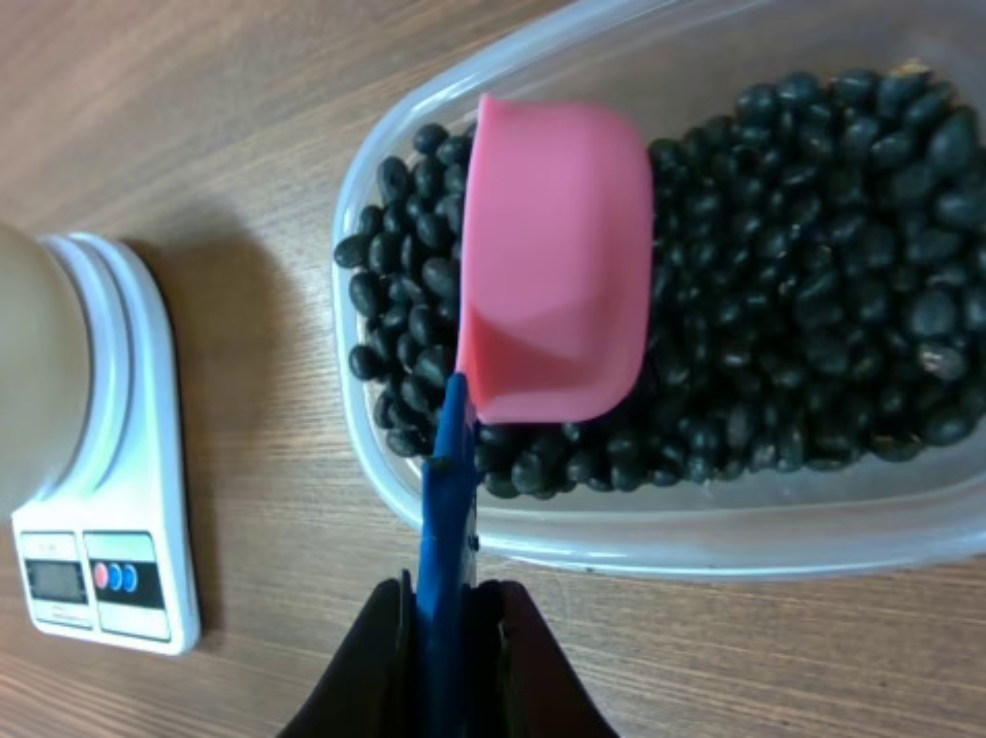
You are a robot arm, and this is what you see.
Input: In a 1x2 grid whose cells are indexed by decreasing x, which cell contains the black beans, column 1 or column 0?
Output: Column 0.
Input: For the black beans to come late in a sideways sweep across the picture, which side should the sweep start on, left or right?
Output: Left.
